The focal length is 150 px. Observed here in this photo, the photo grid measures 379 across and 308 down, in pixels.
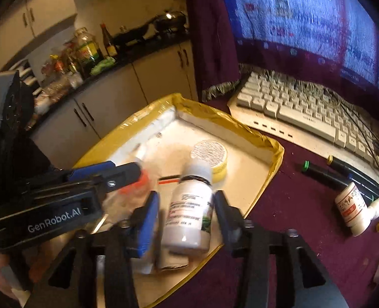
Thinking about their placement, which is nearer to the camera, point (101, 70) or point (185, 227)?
point (185, 227)

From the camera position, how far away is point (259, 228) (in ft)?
0.24

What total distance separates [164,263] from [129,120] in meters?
0.18

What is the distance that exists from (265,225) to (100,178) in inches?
6.24

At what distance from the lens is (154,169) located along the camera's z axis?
0.20 meters

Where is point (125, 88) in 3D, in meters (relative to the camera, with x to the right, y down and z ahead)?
(-0.373, -0.384, 0.782)

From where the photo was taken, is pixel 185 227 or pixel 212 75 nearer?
pixel 185 227

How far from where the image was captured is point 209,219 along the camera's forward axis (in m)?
0.10

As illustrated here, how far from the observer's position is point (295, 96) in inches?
8.08

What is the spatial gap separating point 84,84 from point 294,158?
884 millimetres

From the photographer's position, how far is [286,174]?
0.16 m

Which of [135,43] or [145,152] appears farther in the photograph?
[135,43]

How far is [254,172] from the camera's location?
171 mm

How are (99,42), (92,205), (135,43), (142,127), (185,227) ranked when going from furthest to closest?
(135,43), (99,42), (142,127), (185,227), (92,205)

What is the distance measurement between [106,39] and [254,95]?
3.025ft

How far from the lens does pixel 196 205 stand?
10.3 cm

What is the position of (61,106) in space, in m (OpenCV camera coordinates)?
(-0.652, -0.241, 0.549)

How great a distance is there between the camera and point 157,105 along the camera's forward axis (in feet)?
0.72

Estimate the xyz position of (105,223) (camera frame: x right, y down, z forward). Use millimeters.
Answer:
(-94, 76, 139)

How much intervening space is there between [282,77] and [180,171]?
250 mm

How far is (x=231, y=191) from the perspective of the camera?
0.16m

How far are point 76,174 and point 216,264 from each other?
169 mm

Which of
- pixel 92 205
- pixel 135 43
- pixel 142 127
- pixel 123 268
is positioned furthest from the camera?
pixel 135 43
